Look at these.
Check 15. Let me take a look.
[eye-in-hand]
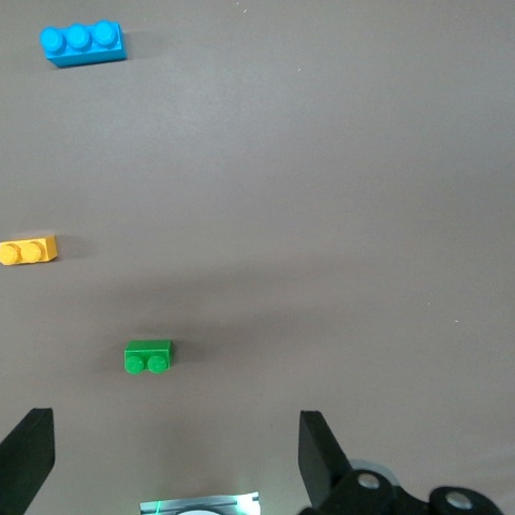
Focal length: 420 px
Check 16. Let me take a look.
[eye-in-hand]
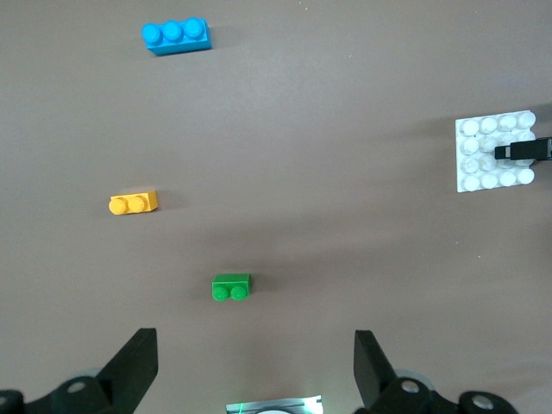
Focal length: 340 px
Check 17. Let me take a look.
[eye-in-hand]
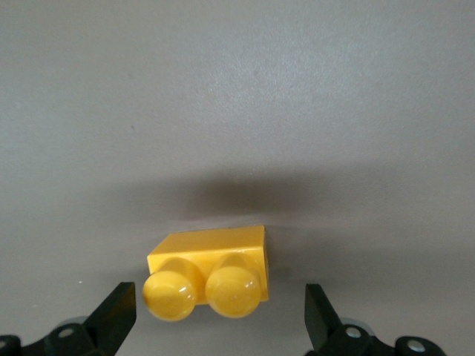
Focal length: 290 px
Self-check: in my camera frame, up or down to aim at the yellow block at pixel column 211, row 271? up
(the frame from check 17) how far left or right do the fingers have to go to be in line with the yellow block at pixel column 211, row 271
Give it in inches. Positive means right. -0.1
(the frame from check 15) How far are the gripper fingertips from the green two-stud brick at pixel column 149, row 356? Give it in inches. 16.6
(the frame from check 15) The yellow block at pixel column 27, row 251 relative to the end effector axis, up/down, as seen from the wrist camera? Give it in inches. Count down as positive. -1.7
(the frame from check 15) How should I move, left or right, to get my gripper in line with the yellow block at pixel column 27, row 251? left
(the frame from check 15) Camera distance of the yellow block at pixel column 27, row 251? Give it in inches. 21.1
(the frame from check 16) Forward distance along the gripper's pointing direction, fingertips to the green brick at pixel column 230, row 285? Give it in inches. 16.0
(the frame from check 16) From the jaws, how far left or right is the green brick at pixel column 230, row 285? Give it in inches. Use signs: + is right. -2.9
